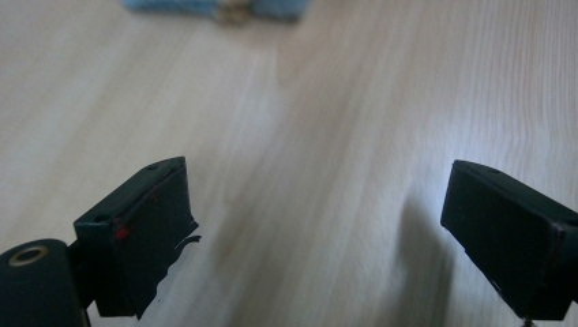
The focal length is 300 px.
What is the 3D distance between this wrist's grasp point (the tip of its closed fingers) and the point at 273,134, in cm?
2.8

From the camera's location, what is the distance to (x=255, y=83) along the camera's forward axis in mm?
136

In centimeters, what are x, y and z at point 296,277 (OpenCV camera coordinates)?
(0.3, 3.9, 10.2)

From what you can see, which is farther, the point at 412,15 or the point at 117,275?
the point at 412,15

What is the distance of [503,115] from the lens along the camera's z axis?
0.395ft

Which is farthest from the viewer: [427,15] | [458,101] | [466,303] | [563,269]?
[427,15]

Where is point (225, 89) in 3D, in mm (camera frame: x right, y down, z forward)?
(-29, -34, 137)

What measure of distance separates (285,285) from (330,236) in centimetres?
2.3

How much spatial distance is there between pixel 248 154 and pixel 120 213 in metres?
0.064

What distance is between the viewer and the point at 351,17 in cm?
14.8

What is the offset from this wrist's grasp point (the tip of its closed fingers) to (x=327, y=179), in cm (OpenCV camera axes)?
(0.5, -0.1, 0.2)

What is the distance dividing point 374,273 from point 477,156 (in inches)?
2.42

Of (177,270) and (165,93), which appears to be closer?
(177,270)

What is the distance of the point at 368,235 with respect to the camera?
106mm

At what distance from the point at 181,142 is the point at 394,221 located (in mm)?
92

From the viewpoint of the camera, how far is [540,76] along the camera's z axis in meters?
0.126

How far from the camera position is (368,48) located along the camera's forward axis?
139mm

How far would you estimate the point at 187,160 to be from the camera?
124 millimetres

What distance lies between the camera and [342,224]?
0.354 feet

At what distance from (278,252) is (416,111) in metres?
0.081

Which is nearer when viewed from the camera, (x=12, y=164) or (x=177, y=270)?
(x=177, y=270)

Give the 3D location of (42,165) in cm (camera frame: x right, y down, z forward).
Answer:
(-10.8, 0.1, 12.9)

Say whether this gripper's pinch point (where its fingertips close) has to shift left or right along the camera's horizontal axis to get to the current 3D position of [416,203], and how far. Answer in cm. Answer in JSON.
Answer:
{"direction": "right", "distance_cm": 3.7}

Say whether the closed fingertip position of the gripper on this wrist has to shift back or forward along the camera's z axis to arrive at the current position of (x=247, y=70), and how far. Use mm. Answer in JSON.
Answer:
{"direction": "forward", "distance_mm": 26}

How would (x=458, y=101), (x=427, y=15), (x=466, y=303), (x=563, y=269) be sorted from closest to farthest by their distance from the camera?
1. (x=563, y=269)
2. (x=466, y=303)
3. (x=458, y=101)
4. (x=427, y=15)

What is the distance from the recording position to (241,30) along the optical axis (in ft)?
0.493

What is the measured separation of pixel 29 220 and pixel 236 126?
0.301 ft
